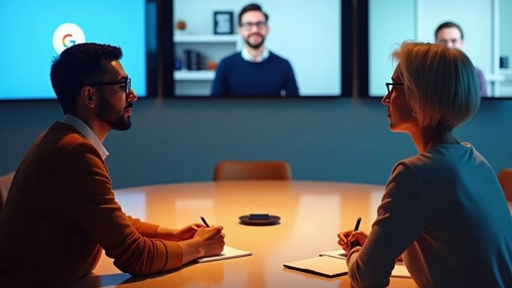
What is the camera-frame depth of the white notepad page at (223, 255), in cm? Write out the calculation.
Edges: (195, 261), (252, 252)
Actual size parallel to the image plane ≈ 17.2 cm
Size in pixels = √((252 - 195)² + (261 - 252)²) = 58 px
Focal length ≈ 650 px
Depth = focal length · actual size / size in pixels = 650 · 17.2 / 58 = 192.8 cm
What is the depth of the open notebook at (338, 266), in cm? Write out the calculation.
Edges: (283, 264), (403, 264)
Actual size parallel to the image plane ≈ 33.6 cm
Size in pixels = 403 - 283 = 120 px
Depth = focal length · actual size / size in pixels = 650 · 33.6 / 120 = 182.0 cm
